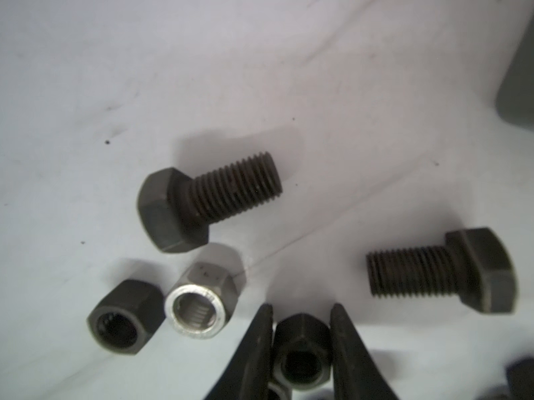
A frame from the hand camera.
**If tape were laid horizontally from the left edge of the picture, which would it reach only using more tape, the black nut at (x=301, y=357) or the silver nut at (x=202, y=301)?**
the black nut

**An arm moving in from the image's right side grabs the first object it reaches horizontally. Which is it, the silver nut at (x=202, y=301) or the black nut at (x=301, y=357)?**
the black nut

